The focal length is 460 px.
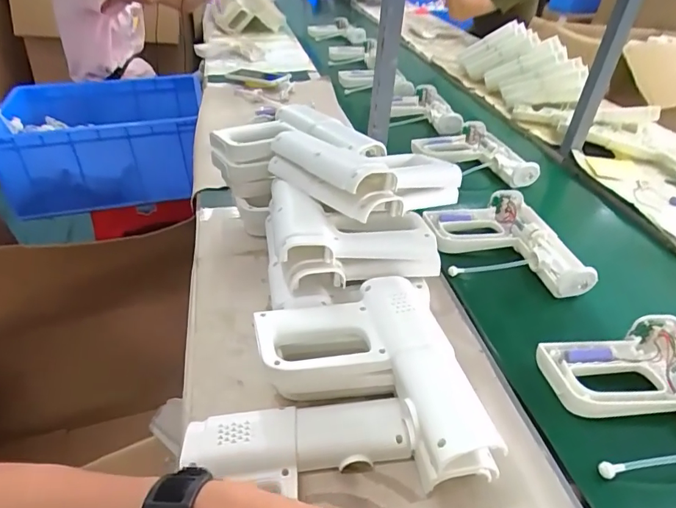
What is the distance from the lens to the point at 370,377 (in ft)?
1.482

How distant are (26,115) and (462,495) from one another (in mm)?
1511

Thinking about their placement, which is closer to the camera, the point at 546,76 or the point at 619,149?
the point at 619,149

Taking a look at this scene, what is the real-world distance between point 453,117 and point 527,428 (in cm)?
77.7

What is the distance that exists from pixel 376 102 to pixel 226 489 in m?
0.682

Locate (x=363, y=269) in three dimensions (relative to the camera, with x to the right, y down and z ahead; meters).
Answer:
(0.030, 0.018, 0.540)

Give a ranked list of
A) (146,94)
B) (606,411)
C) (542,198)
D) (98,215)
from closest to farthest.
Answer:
(606,411) → (542,198) → (98,215) → (146,94)

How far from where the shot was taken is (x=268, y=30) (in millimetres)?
1821

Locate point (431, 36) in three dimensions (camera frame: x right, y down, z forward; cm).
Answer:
(40.5, -94.1, 200.9)

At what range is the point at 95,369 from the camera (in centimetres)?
121.5

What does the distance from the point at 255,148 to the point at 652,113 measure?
0.859m

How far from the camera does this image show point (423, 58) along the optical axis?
5.235 ft

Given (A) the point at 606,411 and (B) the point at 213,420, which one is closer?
(B) the point at 213,420

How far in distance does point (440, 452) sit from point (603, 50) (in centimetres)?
83.5

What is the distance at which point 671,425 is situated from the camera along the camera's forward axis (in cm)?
48.5

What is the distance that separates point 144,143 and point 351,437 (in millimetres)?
1046

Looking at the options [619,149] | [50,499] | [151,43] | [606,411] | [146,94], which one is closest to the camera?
[50,499]

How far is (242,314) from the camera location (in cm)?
57.7

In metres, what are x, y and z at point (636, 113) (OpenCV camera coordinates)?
(0.651, -0.306, 1.014)

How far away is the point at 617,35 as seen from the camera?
0.837 meters

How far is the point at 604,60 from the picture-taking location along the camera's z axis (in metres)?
0.869

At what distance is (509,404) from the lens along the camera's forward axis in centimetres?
48.6

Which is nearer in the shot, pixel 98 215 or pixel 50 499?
pixel 50 499
